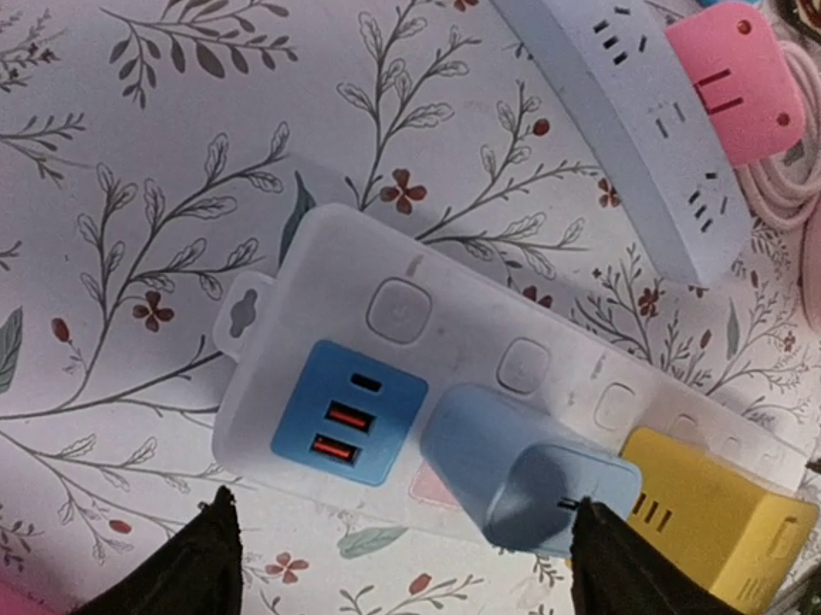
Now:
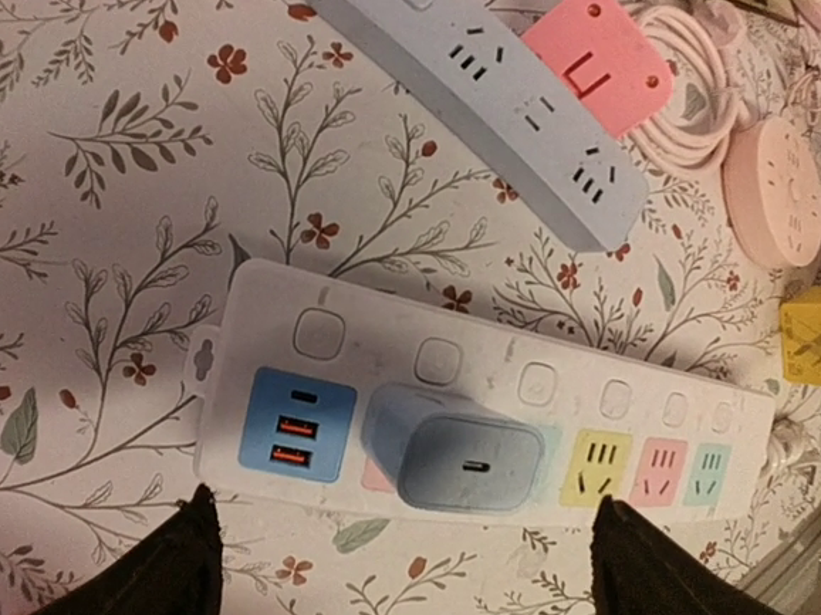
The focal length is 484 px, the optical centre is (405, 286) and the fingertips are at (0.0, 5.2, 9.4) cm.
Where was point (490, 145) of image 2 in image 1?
[613, 141]
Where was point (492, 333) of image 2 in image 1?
[585, 343]
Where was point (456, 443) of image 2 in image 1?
[556, 480]
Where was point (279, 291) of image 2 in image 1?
[361, 250]
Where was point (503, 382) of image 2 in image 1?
[583, 400]
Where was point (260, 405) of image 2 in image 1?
[311, 384]
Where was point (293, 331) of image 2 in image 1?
[368, 302]
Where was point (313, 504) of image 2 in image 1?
[343, 507]
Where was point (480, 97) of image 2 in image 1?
[617, 84]
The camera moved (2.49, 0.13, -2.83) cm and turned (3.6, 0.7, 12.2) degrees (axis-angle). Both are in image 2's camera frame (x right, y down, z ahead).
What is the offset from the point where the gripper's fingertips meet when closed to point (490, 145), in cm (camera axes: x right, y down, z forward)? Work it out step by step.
Same point in image 1: (613, 141)
Lens distortion: too large to triangulate
Depth by eye ≈ 18.7 cm
Right of the camera ≈ 3.4 cm
Down from the camera ≈ -5.6 cm
Offset = (right, down, depth) − fingertips = (3.4, -5.6, 18.7) − (0.0, 5.2, 9.4) = (3.4, -10.8, 9.3) cm
Would closing now pinch that exact spot? no
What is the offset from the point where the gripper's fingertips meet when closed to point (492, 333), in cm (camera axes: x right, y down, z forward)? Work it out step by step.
Same point in image 1: (585, 343)
Lens distortion: small
Corrected for the turn = (585, 343) rotated by (-3.6, -0.7, -12.2) degrees = (591, 335)
Disparity in x = 591 − 492 = 99 px
Pixels from centre = 591 − 405 = 186 px
Depth = (focal length × move right − pixels from centre × move ahead) / disparity = (484 × 2.49 − 186 × (-2.83)) / 99 = (1205.16 − (-526.38)) / 99 = 1731.54 / 99 = 17.5 cm
Right of the camera = (x − centre x) × depth / focal length = (492 − 405) × 17.5 / 484 = 3.1 cm
Down from the camera = (y − centre y) × depth / focal length = (333 − 286) × 17.5 / 484 = 1.7 cm
Offset = (right, down, depth) − fingertips = (3.1, 1.7, 17.5) − (0.0, 5.2, 9.4) = (3.1, -3.5, 8.1) cm
Would closing now pinch that exact spot? no
